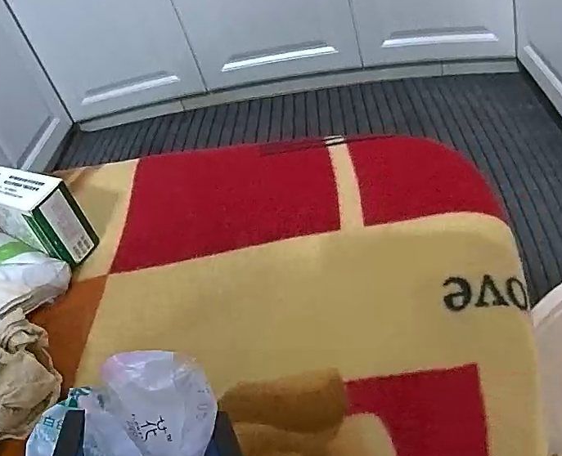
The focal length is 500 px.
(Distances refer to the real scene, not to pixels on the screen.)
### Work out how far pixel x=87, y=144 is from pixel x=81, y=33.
Roughly 14.0 inches.

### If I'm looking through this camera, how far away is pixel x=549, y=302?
The camera is 10.7 inches from pixel x=549, y=302.

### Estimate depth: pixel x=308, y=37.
It's 52.0 inches away.

